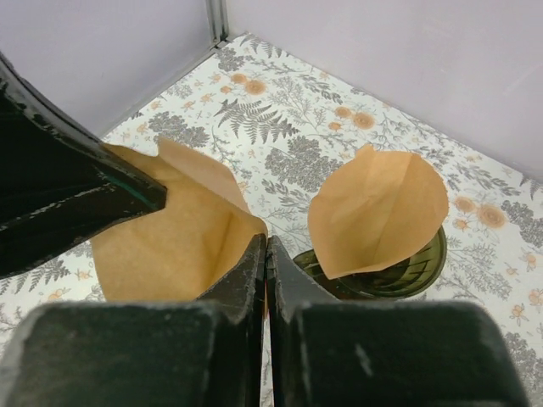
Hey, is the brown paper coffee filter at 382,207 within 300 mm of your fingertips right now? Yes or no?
Yes
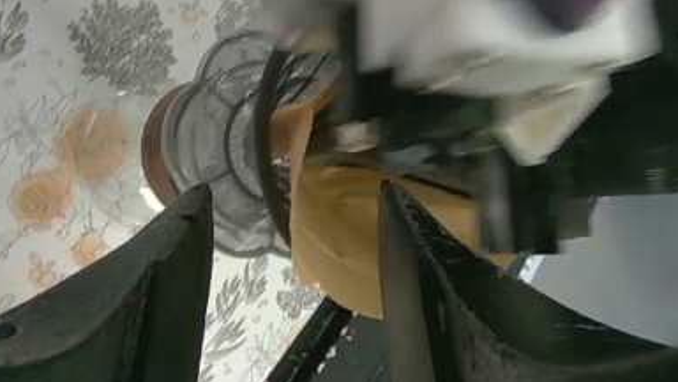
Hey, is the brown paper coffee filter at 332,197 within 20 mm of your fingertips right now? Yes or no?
No
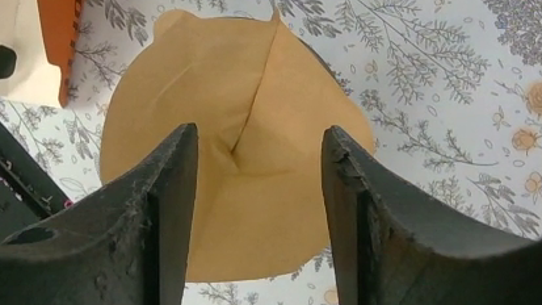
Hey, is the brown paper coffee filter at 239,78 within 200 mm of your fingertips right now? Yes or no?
Yes
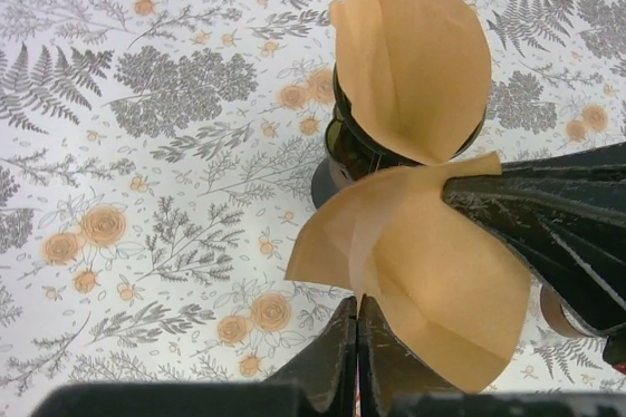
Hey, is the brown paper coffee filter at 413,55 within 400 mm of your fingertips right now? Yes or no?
Yes
